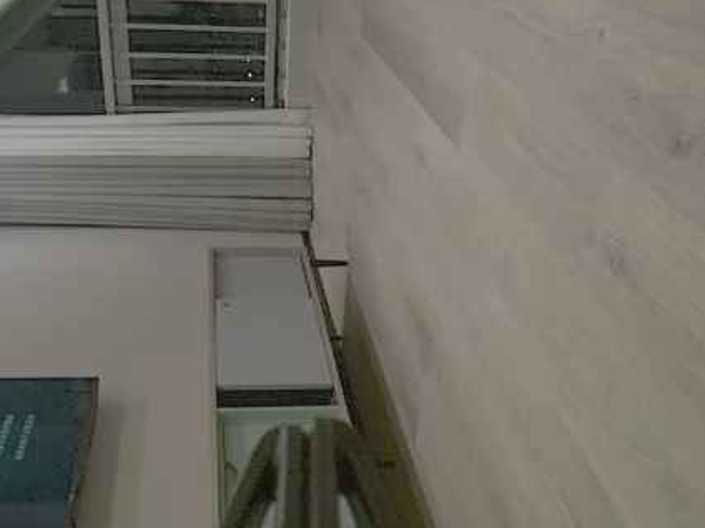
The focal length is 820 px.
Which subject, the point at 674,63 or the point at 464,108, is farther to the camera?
the point at 464,108

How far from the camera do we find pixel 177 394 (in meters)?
2.875

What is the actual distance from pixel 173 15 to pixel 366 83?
194.0 centimetres

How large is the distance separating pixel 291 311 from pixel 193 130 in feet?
5.760

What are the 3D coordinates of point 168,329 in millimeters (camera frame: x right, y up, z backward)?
(-738, -272, -3309)

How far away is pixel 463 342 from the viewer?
5.625ft

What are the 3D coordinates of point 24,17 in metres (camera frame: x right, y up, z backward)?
(-1.739, 1.301, -4.402)

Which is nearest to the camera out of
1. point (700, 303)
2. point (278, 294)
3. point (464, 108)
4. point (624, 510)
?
point (700, 303)

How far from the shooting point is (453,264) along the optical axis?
178.7cm

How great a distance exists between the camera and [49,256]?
385.3 cm

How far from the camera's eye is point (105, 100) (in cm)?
443.0

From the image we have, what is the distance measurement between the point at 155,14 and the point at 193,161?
83.1 cm

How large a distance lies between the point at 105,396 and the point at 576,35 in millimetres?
2168

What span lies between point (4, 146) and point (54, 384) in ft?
5.740

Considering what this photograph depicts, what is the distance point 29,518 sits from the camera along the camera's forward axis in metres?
2.125

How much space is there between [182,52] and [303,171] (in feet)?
3.029

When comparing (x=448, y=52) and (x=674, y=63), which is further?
(x=448, y=52)

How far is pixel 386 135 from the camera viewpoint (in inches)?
97.67

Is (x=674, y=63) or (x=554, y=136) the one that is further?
(x=554, y=136)

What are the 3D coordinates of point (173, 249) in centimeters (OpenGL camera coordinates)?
(-86.6, 5.9, -401.7)

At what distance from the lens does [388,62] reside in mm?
2432

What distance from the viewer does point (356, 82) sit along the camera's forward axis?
296.0cm

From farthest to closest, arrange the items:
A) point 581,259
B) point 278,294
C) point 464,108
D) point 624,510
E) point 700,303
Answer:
point 278,294 → point 464,108 → point 581,259 → point 624,510 → point 700,303
